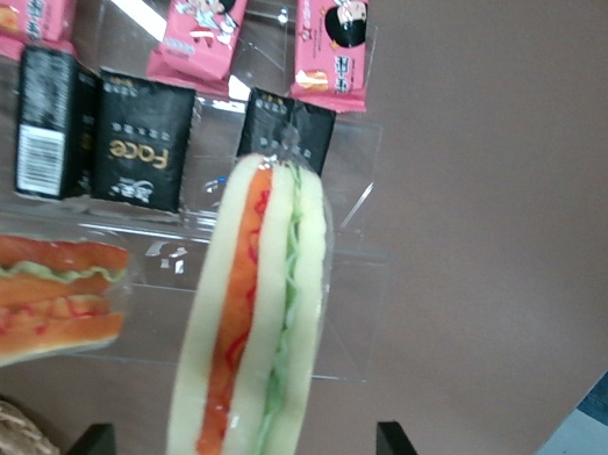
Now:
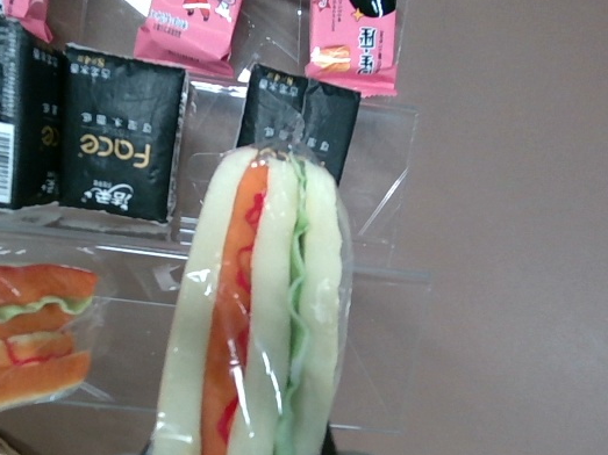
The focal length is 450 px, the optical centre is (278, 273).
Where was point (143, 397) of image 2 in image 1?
[145, 370]
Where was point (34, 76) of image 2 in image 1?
[78, 94]
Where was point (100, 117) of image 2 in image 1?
[127, 127]
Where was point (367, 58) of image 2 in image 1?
[342, 81]
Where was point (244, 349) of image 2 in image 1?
[251, 304]
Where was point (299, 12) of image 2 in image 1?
[285, 37]
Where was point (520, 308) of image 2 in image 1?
[471, 292]
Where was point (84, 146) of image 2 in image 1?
[113, 150]
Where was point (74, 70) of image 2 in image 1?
[108, 89]
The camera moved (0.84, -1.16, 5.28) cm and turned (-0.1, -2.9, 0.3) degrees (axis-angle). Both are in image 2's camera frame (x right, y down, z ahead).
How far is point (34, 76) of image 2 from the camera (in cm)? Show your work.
Match in image 1: (78, 94)
Lens distortion: small
Without the rotation = (78, 94) rotated by (0.1, 2.9, -0.3) degrees = (104, 98)
Shift in x = 104 - 34 = 70 px
Pixels from centre = 104 - 278 = -174 px
Depth = (focal length · move right - pixels from centre · move ahead) / shift = (450 · 0.84 - (-174) · 5.28) / 70 = (378 - (-918.72)) / 70 = 1296.72 / 70 = 18.5 cm
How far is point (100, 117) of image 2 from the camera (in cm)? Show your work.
Match in image 1: (127, 127)
Lens distortion: small
Without the rotation = (127, 127) rotated by (0.1, 2.9, -0.3) degrees = (151, 129)
Shift in x = 151 - 100 = 51 px
Pixels from centre = 151 - 278 = -127 px
Depth = (focal length · move right - pixels from centre · move ahead) / shift = (450 · 0.84 - (-127) · 5.28) / 51 = (378 - (-670.56)) / 51 = 1048.56 / 51 = 20.6 cm
